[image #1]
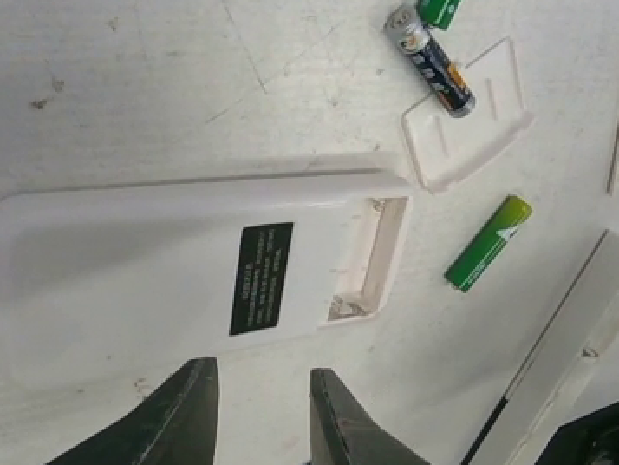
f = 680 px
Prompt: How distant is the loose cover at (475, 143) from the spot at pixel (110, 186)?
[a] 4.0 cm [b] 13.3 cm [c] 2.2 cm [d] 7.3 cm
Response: b

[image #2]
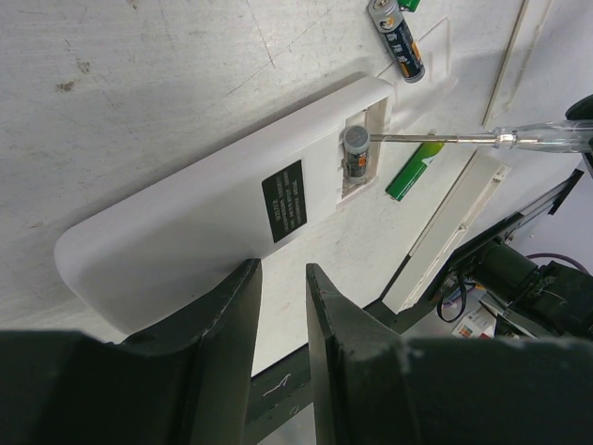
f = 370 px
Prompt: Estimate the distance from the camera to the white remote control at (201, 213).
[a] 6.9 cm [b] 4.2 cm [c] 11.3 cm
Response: c

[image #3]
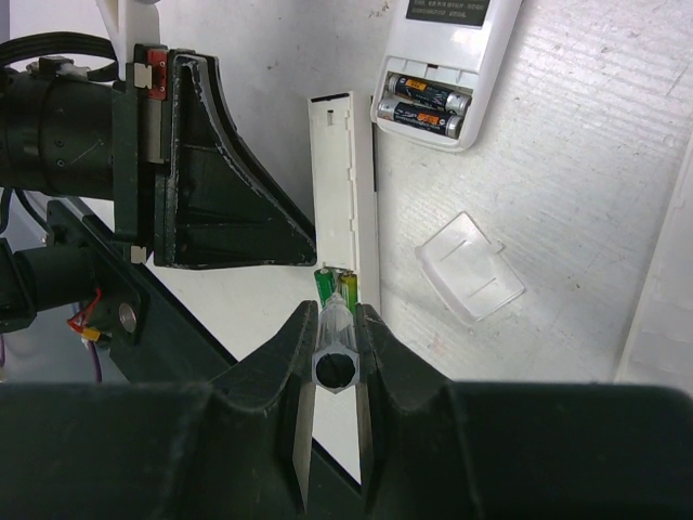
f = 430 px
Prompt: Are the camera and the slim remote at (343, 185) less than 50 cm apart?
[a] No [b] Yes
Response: b

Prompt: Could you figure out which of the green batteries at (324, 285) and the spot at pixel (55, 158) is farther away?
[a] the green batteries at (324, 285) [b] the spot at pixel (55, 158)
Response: a

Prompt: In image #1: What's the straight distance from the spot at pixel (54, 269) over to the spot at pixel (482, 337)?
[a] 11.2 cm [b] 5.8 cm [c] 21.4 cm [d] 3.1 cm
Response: c

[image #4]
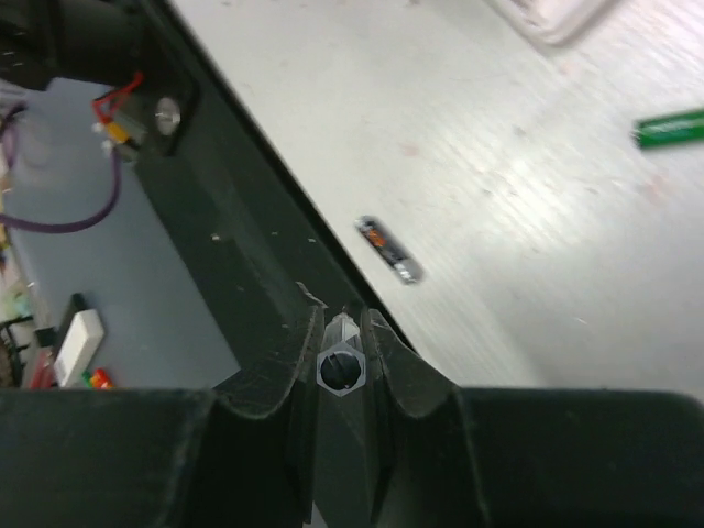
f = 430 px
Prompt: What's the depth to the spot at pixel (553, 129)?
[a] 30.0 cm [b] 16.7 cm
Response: b

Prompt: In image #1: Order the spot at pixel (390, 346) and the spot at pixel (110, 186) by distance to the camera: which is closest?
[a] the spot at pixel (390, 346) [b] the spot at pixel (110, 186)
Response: b

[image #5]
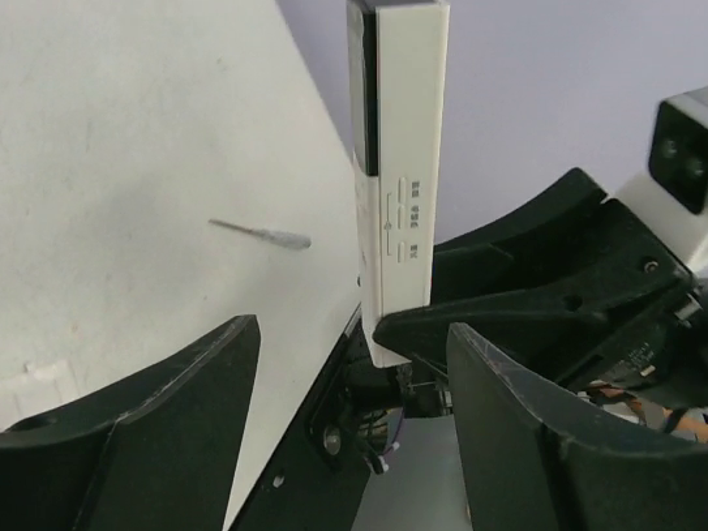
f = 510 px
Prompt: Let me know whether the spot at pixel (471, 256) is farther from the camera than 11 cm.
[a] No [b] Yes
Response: b

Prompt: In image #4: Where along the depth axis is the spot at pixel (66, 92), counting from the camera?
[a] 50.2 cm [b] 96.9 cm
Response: a

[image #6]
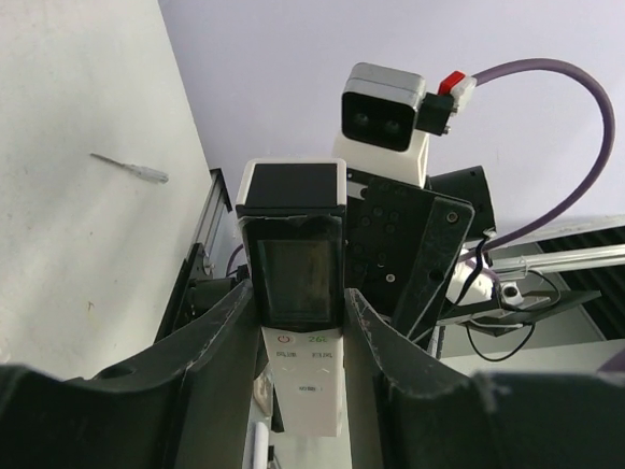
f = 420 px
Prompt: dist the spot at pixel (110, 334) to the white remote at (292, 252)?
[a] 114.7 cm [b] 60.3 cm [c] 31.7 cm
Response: c

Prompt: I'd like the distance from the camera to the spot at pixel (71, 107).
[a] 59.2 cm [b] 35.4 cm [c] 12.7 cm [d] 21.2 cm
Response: b

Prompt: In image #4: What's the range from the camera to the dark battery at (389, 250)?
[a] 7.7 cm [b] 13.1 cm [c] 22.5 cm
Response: c

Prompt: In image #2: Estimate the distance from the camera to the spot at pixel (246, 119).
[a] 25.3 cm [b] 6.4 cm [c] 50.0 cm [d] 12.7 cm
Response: d

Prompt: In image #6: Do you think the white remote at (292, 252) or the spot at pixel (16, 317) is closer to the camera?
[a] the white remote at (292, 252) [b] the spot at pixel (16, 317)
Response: a

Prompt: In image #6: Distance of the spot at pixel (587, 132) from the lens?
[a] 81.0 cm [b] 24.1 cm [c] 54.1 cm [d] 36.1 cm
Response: a

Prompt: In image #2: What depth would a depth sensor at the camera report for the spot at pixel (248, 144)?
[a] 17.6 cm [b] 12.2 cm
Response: b

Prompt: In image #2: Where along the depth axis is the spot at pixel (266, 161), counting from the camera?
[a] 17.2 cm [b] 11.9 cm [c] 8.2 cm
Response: b

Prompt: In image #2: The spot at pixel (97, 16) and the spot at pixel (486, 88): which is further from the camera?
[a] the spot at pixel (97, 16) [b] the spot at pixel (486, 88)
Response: b

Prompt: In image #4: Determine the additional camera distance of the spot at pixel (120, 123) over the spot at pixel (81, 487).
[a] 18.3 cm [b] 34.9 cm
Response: b

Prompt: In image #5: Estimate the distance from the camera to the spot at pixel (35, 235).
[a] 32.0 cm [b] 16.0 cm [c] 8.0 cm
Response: a

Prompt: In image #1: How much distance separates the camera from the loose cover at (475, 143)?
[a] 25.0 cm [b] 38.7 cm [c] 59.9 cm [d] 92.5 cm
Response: a

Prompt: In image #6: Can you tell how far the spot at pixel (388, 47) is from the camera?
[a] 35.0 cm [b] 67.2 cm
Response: b

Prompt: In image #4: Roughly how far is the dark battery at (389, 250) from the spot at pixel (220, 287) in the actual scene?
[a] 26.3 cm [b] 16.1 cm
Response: b

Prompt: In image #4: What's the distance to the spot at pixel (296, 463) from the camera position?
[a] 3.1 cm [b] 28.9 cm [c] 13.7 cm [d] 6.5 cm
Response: d

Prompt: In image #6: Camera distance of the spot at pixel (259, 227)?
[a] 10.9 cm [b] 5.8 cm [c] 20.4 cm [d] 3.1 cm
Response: a

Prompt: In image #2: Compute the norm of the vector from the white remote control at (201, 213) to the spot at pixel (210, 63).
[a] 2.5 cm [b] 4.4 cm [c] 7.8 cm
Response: b

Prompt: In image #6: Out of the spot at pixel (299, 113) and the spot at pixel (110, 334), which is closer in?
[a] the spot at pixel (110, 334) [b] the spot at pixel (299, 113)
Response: a

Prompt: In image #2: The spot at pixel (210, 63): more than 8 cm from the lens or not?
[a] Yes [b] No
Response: a

